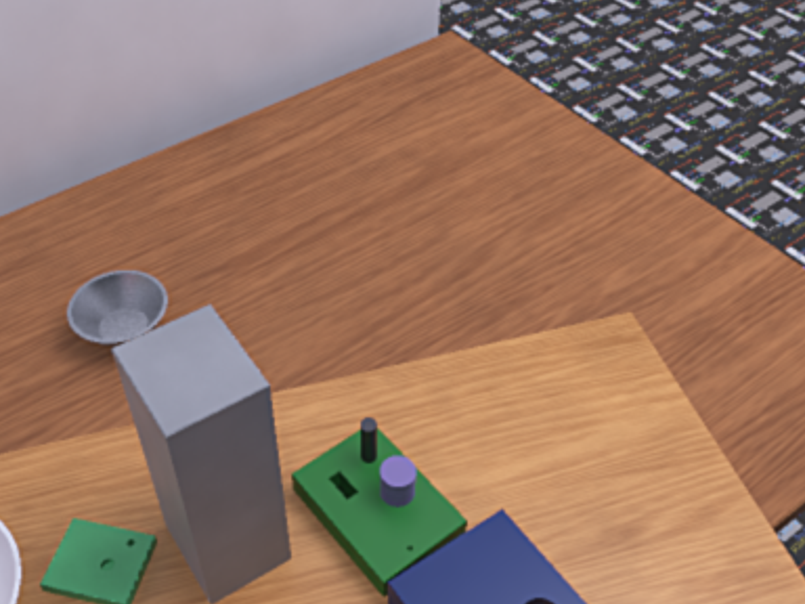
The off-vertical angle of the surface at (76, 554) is 90°.
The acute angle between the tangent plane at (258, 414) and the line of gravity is 0°.
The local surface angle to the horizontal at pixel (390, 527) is 0°.
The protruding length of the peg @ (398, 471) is 26mm.
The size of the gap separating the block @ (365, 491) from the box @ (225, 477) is 28mm.
